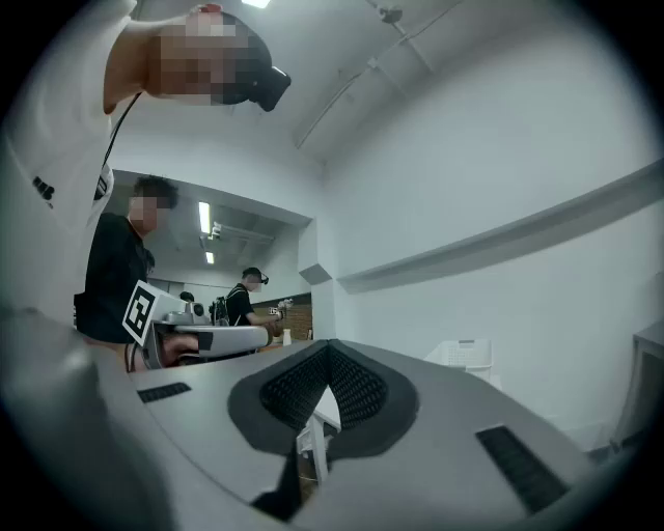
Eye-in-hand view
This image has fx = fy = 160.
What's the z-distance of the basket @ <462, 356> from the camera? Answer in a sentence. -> The basket @ <462, 356> sits 0.57 metres from the camera.
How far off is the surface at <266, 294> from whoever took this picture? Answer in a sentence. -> The surface at <266, 294> sits 3.33 metres from the camera.
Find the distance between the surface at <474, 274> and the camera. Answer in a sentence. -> The depth at the surface at <474, 274> is 0.70 metres.
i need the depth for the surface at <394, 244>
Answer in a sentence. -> Judging by eye, the surface at <394, 244> is 1.01 metres from the camera.
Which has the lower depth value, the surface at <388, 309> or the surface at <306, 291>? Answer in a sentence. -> Between the surface at <388, 309> and the surface at <306, 291>, the lens is nearest to the surface at <388, 309>.
